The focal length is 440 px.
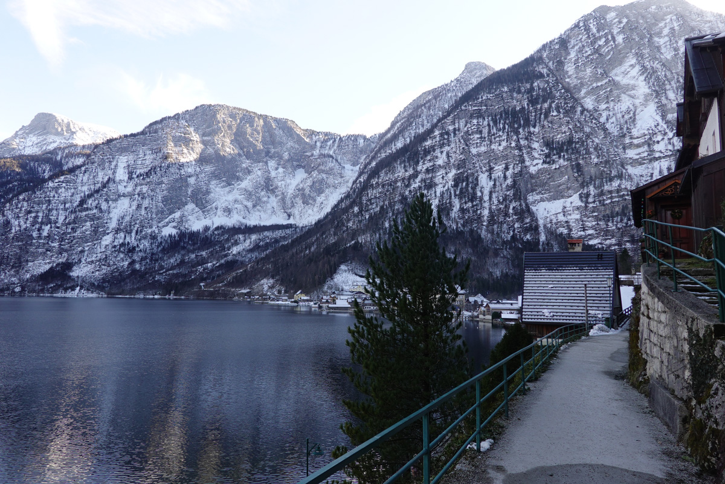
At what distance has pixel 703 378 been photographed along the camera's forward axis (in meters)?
6.00

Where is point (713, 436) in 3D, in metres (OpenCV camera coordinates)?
(4.37, 2.42, 5.53)

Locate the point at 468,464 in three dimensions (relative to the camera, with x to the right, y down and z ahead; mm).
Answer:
(1621, 3404, 6793)

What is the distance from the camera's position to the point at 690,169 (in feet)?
49.9

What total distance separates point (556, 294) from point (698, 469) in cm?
3835

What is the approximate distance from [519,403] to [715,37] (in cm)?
1460

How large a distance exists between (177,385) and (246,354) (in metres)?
17.0

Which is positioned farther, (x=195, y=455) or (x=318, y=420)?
(x=318, y=420)

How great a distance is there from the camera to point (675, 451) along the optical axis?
23.0 ft

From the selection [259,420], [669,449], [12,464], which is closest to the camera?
[669,449]

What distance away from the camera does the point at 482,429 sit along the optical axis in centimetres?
855

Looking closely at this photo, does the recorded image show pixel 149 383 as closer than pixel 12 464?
No

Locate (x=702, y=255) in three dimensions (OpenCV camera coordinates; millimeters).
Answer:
(8542, 326, 11148)

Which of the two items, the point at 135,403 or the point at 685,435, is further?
the point at 135,403

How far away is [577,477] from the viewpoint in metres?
6.23

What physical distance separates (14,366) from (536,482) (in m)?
64.5

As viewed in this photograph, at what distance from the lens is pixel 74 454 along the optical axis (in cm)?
2792

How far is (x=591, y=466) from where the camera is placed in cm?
663

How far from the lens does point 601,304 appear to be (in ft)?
134

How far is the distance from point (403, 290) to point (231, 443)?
18881mm

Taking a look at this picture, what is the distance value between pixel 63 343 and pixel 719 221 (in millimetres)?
83194

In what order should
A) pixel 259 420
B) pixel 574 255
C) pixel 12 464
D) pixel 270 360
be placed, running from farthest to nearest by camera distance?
pixel 270 360 → pixel 574 255 → pixel 259 420 → pixel 12 464

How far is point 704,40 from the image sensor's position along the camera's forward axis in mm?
16000
